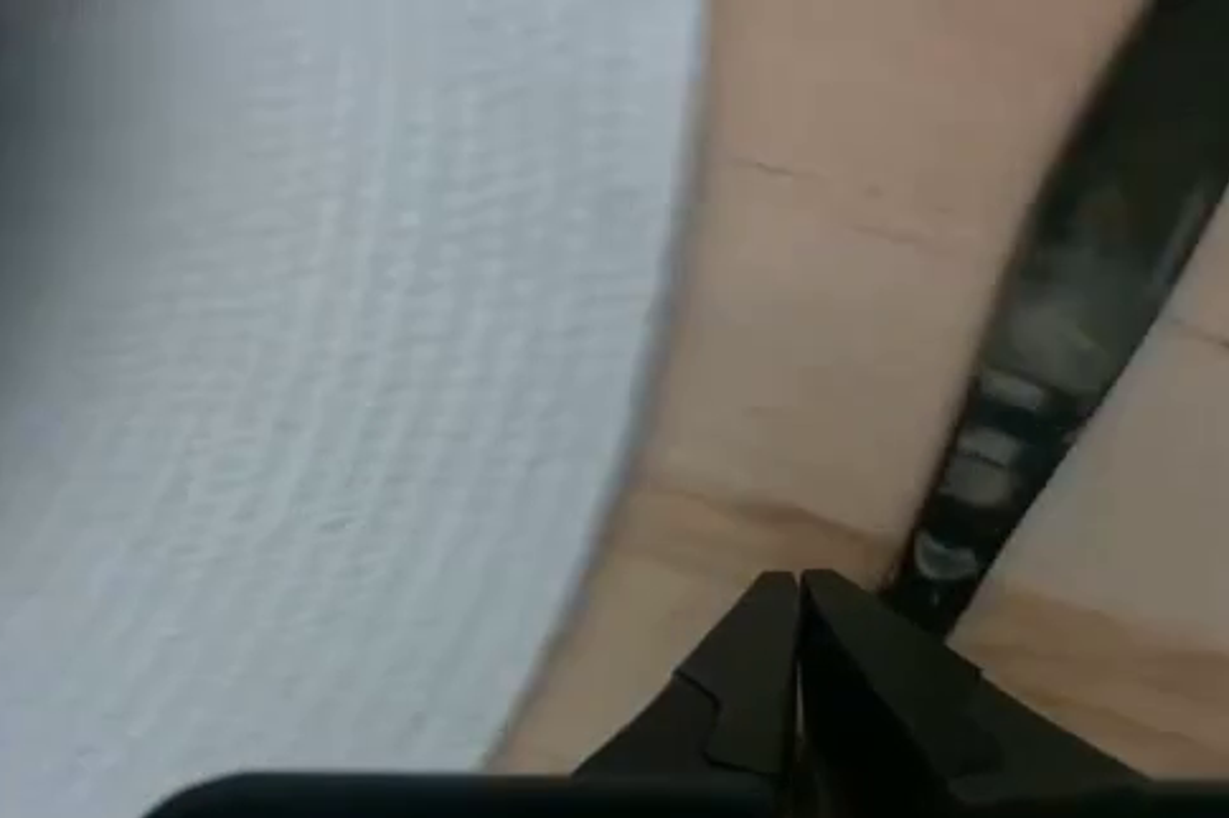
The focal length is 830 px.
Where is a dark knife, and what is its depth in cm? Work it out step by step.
Pixel: (1093, 303)
Endpoints: (1013, 256), (1148, 328)
Apparent size = sqrt((1148 - 1013)**2 + (328 - 256)**2) = 153 px
True size ~ 2.0 cm
Depth = focal length * true size / apparent size = 830 * 2.0 / 153 = 10.8 cm
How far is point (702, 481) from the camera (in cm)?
11.5
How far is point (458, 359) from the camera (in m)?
0.113
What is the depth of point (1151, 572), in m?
0.112
